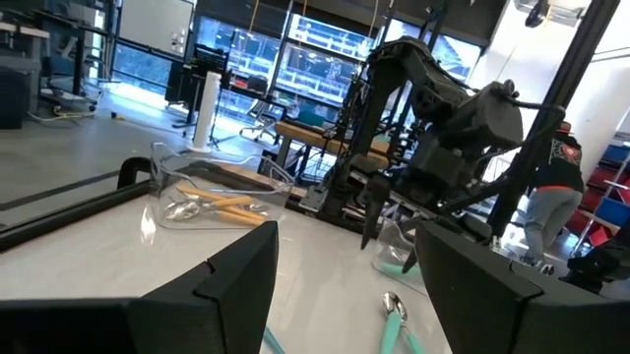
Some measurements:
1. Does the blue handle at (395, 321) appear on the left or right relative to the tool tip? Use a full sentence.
Relative to the gripper, the blue handle at (395, 321) is on the right.
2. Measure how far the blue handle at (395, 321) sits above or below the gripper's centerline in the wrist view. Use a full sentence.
Seen from the wrist camera, the blue handle at (395, 321) sits off the gripper axis vertically, at 11.7 inches down.
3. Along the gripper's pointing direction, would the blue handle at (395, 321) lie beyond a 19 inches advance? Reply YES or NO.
NO.
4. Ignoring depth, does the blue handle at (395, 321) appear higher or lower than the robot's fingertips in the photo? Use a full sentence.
The blue handle at (395, 321) is lower in the photo.
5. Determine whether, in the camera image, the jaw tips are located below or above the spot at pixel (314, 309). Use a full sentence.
In the camera image, the jaw tips are above the spot at pixel (314, 309).
